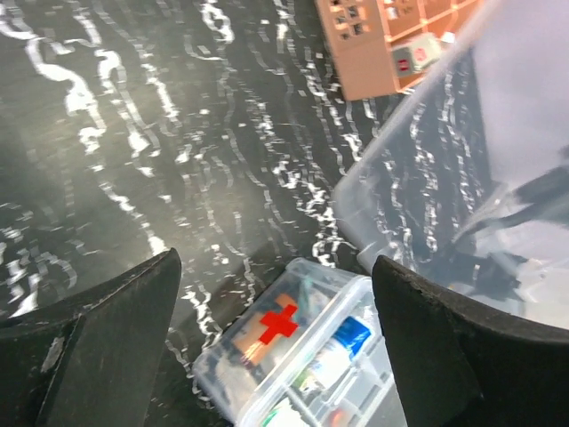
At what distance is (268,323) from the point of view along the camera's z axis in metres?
0.41

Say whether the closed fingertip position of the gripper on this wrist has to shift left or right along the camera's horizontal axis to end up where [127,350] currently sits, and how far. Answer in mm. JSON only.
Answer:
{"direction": "left", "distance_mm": 42}

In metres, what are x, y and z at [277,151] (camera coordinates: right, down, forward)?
(0.000, -0.081, 0.445)

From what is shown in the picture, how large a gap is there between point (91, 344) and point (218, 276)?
340mm

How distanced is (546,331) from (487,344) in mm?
15

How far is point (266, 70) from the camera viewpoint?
420 mm

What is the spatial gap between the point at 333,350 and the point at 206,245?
182 millimetres

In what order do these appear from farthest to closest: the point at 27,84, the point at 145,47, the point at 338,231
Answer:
the point at 338,231 > the point at 145,47 > the point at 27,84

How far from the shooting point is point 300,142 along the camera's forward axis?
465mm

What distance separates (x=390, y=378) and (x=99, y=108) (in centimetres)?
44.2

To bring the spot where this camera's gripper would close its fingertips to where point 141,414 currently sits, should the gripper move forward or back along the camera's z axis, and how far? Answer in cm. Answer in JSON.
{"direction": "back", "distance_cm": 3.8}

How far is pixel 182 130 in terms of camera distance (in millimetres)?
370

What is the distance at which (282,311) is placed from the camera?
0.41 meters

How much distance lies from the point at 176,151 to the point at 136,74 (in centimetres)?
8.2

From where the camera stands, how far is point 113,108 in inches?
12.90

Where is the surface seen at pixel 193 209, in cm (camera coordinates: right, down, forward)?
(-9.4, -0.7, 38.8)

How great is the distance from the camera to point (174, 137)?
366 millimetres

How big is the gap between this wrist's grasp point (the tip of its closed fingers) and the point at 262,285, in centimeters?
31.8

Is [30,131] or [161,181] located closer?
[30,131]

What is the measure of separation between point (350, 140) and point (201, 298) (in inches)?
12.17

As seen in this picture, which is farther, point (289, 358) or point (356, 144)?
point (356, 144)

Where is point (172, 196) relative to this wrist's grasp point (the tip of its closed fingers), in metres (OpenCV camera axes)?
(-0.110, -0.040, 0.223)

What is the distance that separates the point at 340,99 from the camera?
0.50 meters

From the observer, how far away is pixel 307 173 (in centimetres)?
47.8

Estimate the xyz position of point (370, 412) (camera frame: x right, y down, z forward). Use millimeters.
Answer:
(111, 235, 414)

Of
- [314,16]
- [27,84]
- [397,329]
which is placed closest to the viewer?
[397,329]

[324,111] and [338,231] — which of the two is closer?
[324,111]
